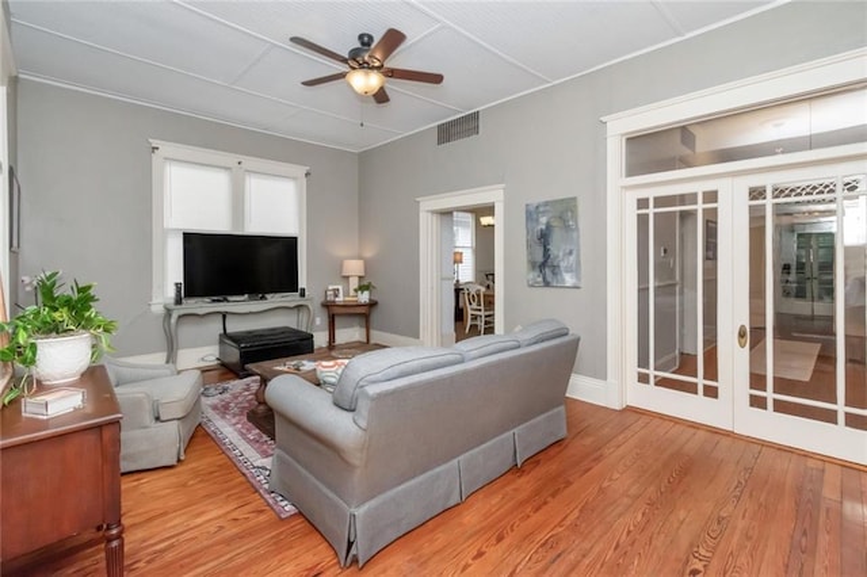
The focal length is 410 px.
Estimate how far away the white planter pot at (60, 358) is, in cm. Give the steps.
Endpoints: (35, 358), (92, 358)
Actual span ~ 24.1 cm
Span in pixels = 92 - 35 = 57 px
Distance = focal length * actual span / span in pixels = 410 * 24.1 / 57 = 173.4 cm
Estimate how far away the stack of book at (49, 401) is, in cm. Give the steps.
Endpoints: (21, 411), (85, 395)
Actual span ~ 22.9 cm
Span in pixels = sqrt((85 - 21)**2 + (411 - 395)**2) = 66 px
Distance = focal length * actual span / span in pixels = 410 * 22.9 / 66 = 142.3 cm
